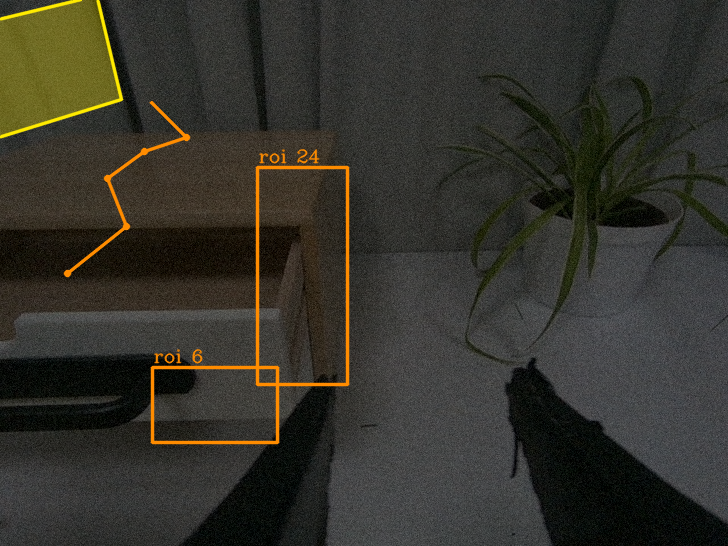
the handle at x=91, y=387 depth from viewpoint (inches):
10
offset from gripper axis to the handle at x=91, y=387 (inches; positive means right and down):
(-6, +4)
